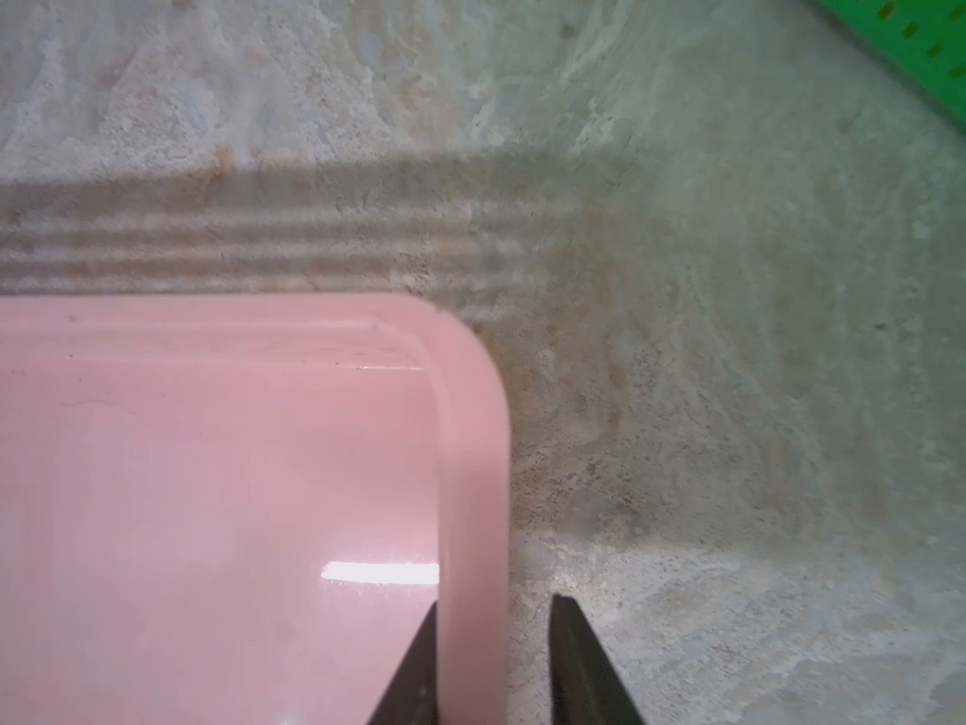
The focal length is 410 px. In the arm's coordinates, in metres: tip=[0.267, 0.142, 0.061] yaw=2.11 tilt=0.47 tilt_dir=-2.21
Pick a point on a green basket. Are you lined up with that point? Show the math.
Green basket: pixel (965, 46)
Going straight down, the gripper lands at: (534, 531)
Error right in the image: about 0.112 m
Error up in the image: about 0.131 m
Image right, in the arm's axes = (cos(yaw), sin(yaw)) = (cos(2.11), sin(2.11)) = (-0.513, 0.858)
Image up, in the arm's axes = (-sin(yaw), cos(yaw)) = (-0.858, -0.513)
Move = error right * image right + error up * image up = 0.112 * (-0.513, 0.858) + 0.131 * (-0.858, -0.513) = (-0.170, 0.029) m
New position = tip + move = (0.267, 0.142) + (-0.170, 0.029) = (0.097, 0.171) m
Length of the move = sqrt((-0.170)^2 + 0.029^2) = 0.172 m
Lined up (within 0.02 m)? 0.172 >= 0.02, so no
